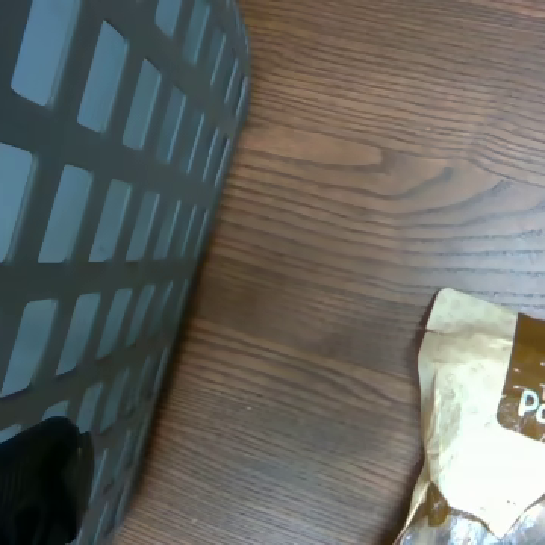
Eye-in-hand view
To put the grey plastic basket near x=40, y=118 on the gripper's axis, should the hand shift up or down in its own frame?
up
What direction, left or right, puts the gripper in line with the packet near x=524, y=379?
right
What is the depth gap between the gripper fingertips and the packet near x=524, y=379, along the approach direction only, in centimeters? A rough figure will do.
12
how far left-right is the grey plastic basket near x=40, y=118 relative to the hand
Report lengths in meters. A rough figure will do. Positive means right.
-0.07
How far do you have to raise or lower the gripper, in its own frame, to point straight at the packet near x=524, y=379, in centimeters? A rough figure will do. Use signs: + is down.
8
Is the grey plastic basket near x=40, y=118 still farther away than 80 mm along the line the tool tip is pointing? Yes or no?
no
